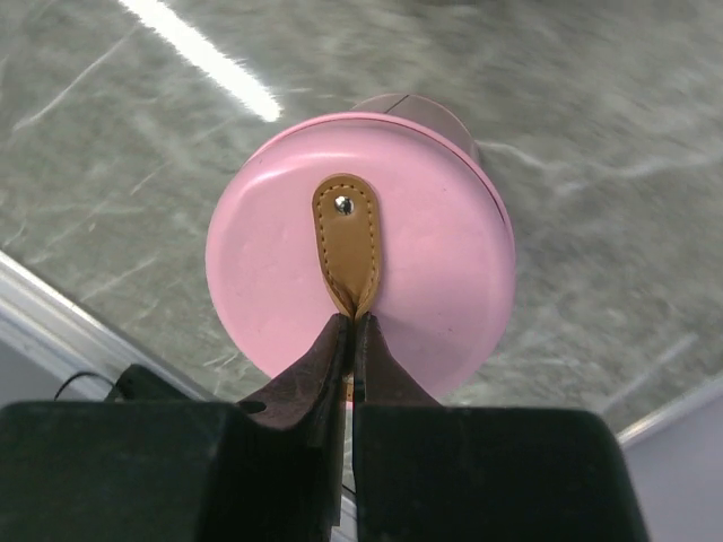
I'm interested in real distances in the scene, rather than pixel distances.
[request] How far from the spot at pixel x=603, y=66 is the spot at pixel x=532, y=189? Use a full sentence.
[reply] A string stretched from the spot at pixel x=532, y=189 to the spot at pixel x=603, y=66 would measure 0.077 m.
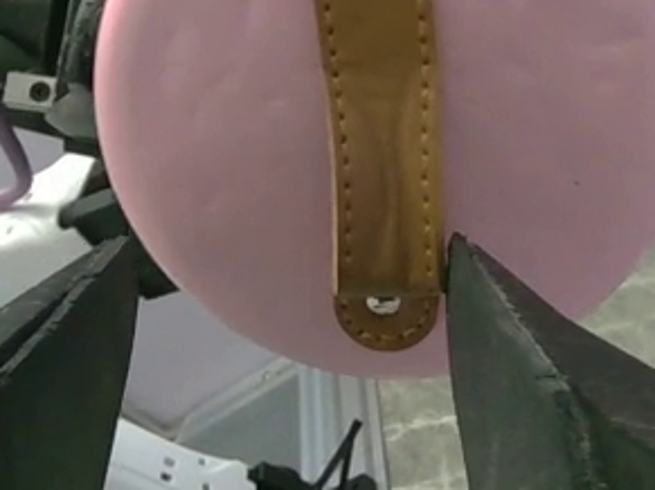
[request] How far from the spot at pixel x=626, y=446 is the spot at pixel x=113, y=176? Use a full sentence.
[reply] A string stretched from the spot at pixel x=113, y=176 to the spot at pixel x=626, y=446 would measure 0.117 m.
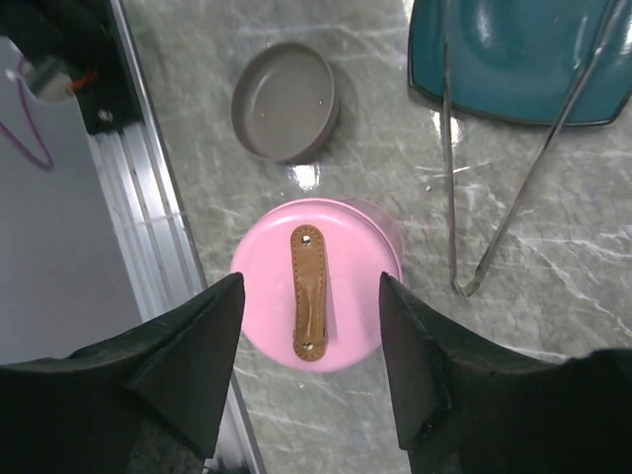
[request] How far from the spot at pixel x=191, y=305 is the spot at pixel x=62, y=348? Use a full sentence.
[reply] A string stretched from the spot at pixel x=62, y=348 to the spot at pixel x=191, y=305 would measure 0.495 m.
